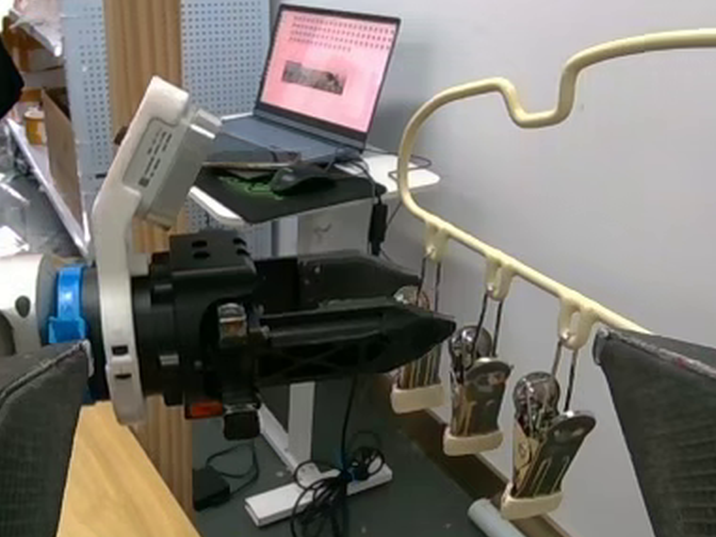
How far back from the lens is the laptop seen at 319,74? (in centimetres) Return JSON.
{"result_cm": 143.5}
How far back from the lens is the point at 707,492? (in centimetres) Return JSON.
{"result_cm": 8.4}
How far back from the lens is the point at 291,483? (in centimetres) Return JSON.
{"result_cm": 138.0}
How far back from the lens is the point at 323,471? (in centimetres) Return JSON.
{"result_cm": 138.0}
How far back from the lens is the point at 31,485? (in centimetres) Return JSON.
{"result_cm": 7.9}
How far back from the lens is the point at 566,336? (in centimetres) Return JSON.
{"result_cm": 22.8}
